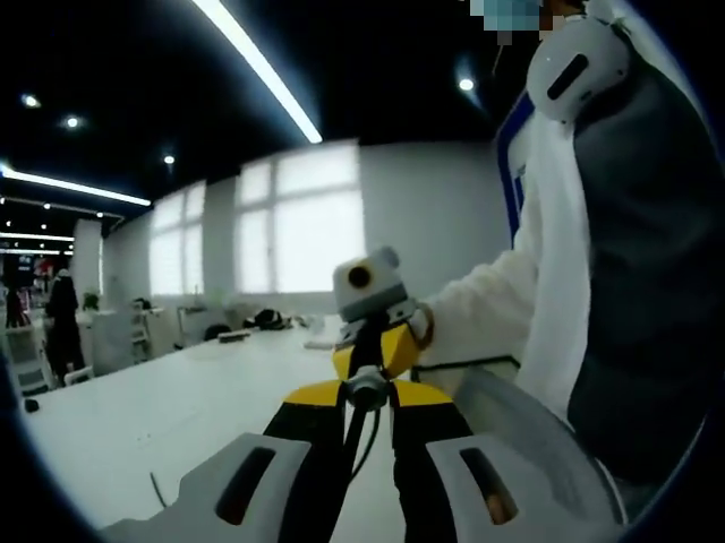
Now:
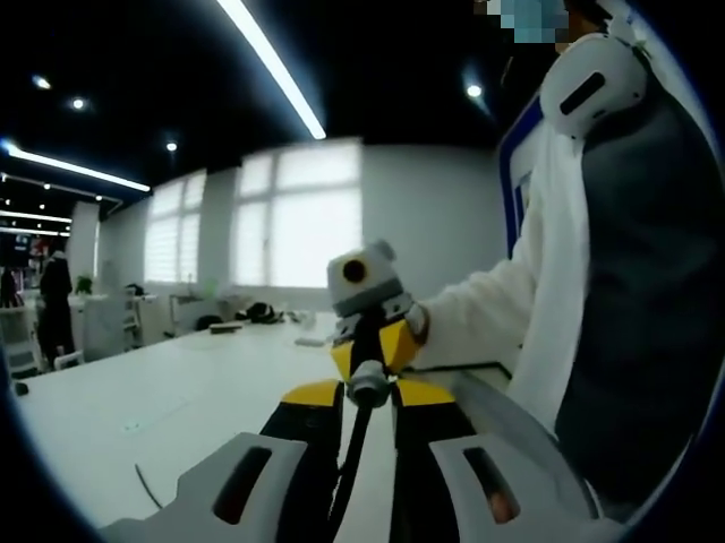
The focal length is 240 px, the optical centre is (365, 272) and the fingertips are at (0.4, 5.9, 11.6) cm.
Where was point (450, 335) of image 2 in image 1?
[455, 331]
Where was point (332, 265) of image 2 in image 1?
[337, 272]
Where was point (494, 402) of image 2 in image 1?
[503, 394]
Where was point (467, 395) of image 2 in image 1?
[475, 389]
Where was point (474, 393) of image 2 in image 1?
[482, 386]
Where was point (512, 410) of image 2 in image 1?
[522, 400]
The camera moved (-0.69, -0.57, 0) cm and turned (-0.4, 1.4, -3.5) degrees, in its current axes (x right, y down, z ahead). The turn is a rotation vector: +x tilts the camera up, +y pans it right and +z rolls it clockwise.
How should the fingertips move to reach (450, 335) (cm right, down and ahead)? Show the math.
Match in image 1: (455, 331)
Lens distortion: small
Corrected for the turn = (455, 331) rotated by (0.4, -1.4, 3.5) degrees = (445, 334)
Disparity in x = 445 - 450 = -5 px, too small to triangulate
Depth: about 33.9 cm
Right of the camera: about 12.9 cm
Down from the camera: about 9.6 cm
Offset = (right, down, depth) - fingertips = (12.9, 9.6, 33.9) - (0.4, 5.9, 11.6) = (12.5, 3.7, 22.3) cm
Would closing now pinch that exact spot? no
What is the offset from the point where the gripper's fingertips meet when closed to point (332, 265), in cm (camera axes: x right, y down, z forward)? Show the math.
Match in image 1: (337, 272)
Lens distortion: small
Corrected for the turn = (337, 272) rotated by (0.4, -1.4, 3.5) degrees = (331, 268)
Disparity in y = 268 - 265 = 3 px, too small to triangulate
Depth: about 25.0 cm
Right of the camera = (x - centre x) * depth / focal length = (332 - 365) * 25.0 / 240 = -3.4 cm
Down from the camera = (y - centre y) * depth / focal length = (265 - 272) * 25.0 / 240 = -0.7 cm
Offset = (right, down, depth) - fingertips = (-3.4, -0.7, 25.0) - (0.4, 5.9, 11.6) = (-3.8, -6.6, 13.4) cm
Would closing now pinch that exact spot? no
